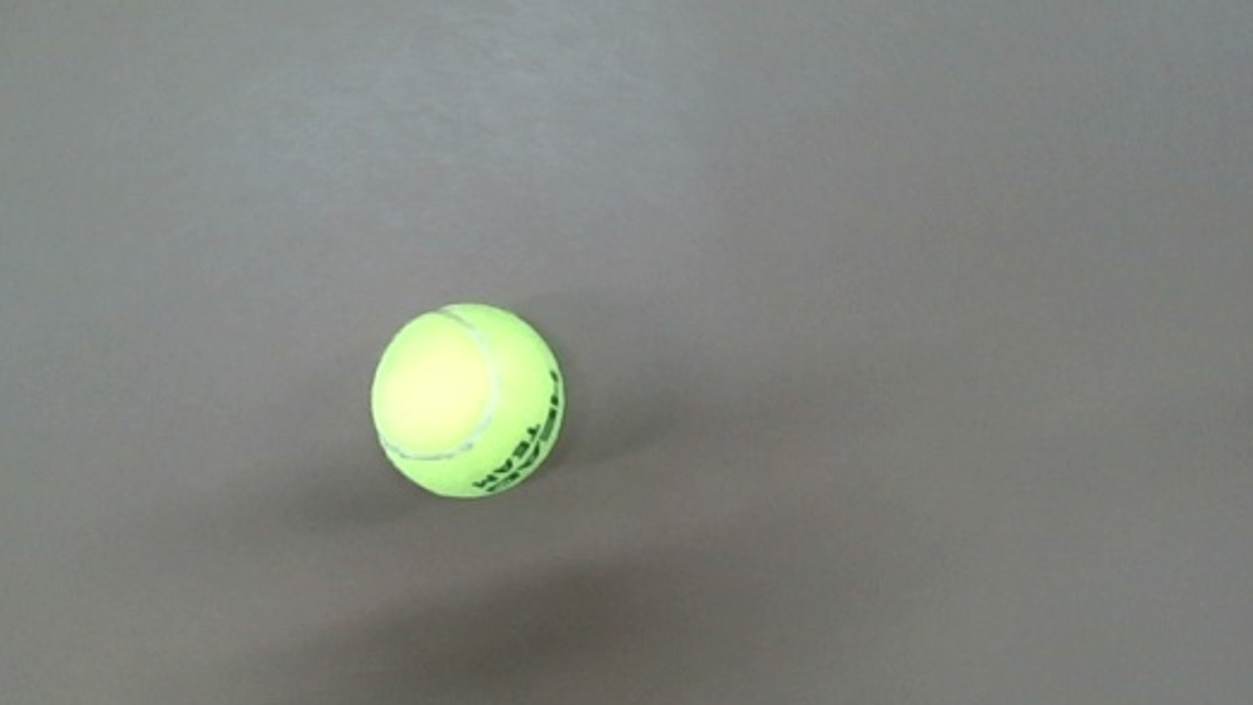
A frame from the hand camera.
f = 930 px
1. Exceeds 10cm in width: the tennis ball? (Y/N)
N
